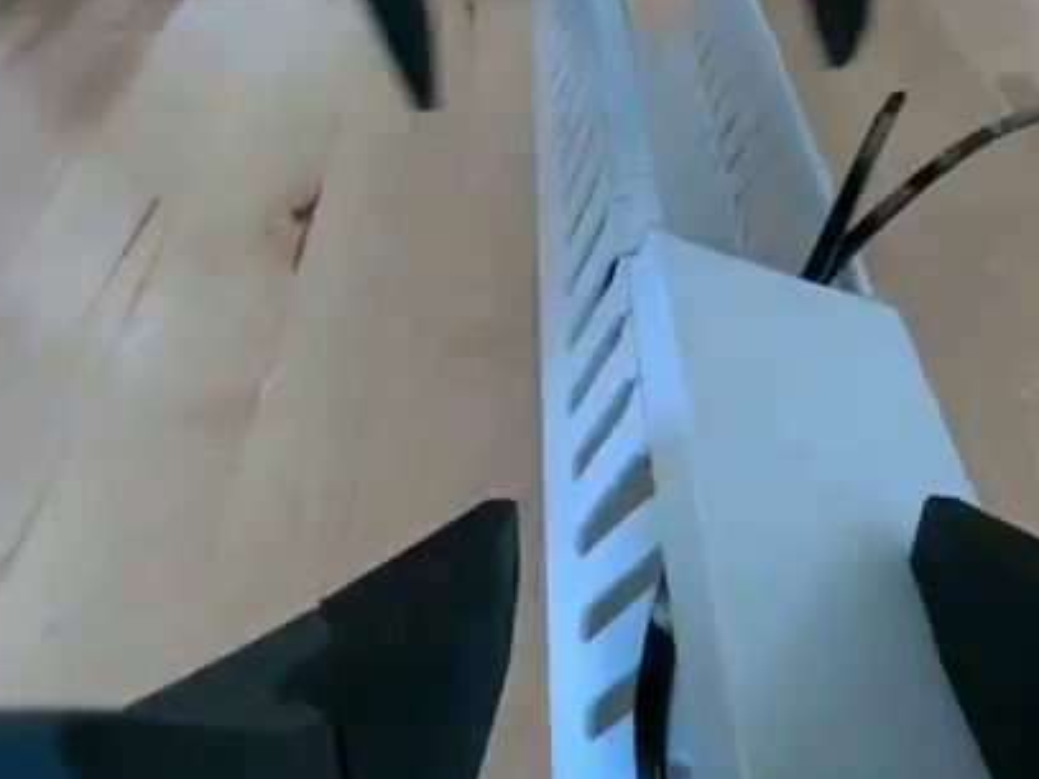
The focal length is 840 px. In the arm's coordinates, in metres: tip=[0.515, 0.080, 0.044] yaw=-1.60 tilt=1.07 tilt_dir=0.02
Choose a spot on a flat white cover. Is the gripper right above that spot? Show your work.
Flat white cover: at (795, 524)
Going straight down, the gripper lands at: (726, 552)
Offset right in the image: about 0.008 m
Offset up in the image: about -0.002 m
Image right, in the arm's axes = (cos(yaw), sin(yaw)) = (cos(-1.60), sin(-1.60)) = (-0.029, -1.000)
Image up, in the arm's axes = (-sin(yaw), cos(yaw)) = (1.000, -0.029)
Move = offset right * image right + offset up * image up = 0.008 * (-0.029, -1.000) + (-0.002) * (1.000, -0.029) = (-0.002, -0.008) m
Target = tip + move = (0.515, 0.080) + (-0.002, -0.008) = (0.513, 0.072) m
Distance to move = sqrt((-0.002)^2 + (-0.008)^2) = 0.008 m
Lined up (within 0.02 m)? 0.008 < 0.02, so yes
